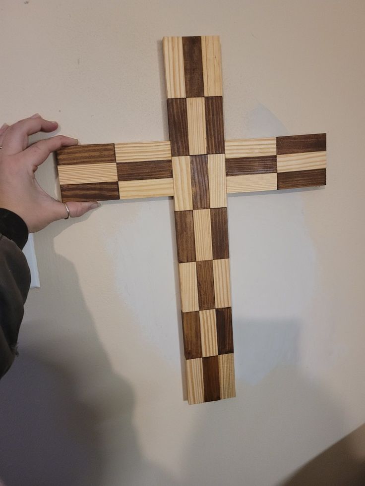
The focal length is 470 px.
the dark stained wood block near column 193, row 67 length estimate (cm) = 8
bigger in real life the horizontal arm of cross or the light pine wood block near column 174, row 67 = horizontal arm of cross
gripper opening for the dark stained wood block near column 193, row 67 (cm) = 2
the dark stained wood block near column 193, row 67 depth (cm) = 60
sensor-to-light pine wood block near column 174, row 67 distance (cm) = 59
